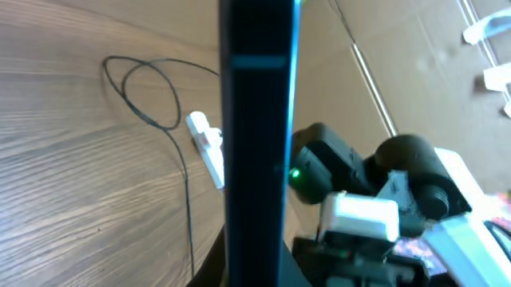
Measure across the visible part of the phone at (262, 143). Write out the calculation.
True size ≈ 1.3 cm
Endpoints: (223, 143), (291, 143)
Size in the image = 291 − 223 = 68 px
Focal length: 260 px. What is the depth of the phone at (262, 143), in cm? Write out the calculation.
Depth = focal length × true size ÷ size in the image = 260 × 1.3 ÷ 68 = 5.0 cm
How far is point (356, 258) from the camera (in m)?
0.194
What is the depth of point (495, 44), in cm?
72.8
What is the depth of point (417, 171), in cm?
21.7
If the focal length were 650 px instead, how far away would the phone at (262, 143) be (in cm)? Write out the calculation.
Depth = focal length × true size ÷ size in the image = 650 × 1.3 ÷ 68 = 12.4 cm
